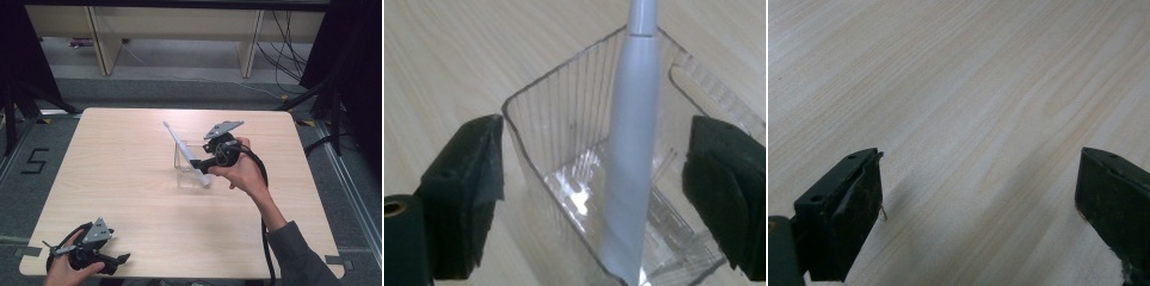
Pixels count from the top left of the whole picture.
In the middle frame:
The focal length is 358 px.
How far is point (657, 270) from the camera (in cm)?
23.1
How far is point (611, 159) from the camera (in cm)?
17.8
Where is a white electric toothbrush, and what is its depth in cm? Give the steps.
Position in the image: (634, 141)
Edges: (612, 105), (656, 108)
Size in the image = sqrt((656 - 612)^2 + (108 - 105)^2) = 44 px
True size ≈ 2.1 cm
Depth = focal length * true size / size in the image = 358 * 2.1 / 44 = 17.1 cm
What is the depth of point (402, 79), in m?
0.302
